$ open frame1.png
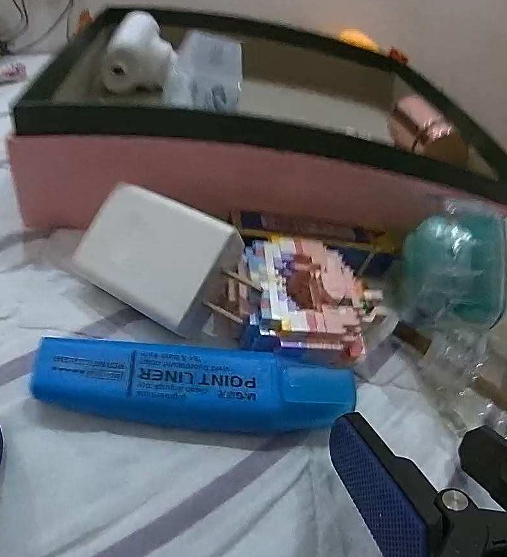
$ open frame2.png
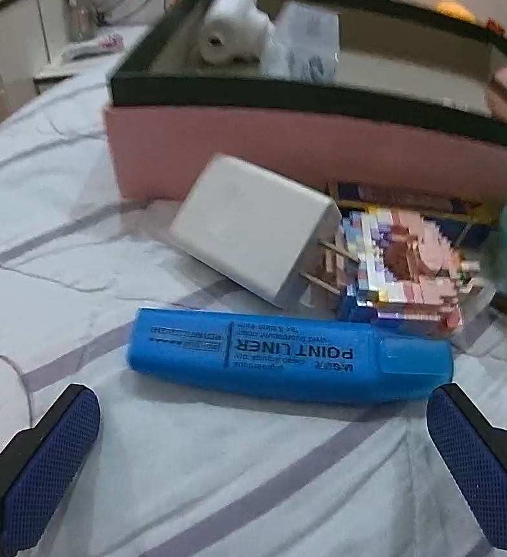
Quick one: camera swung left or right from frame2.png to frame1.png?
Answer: right
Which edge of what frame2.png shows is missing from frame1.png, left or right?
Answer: left
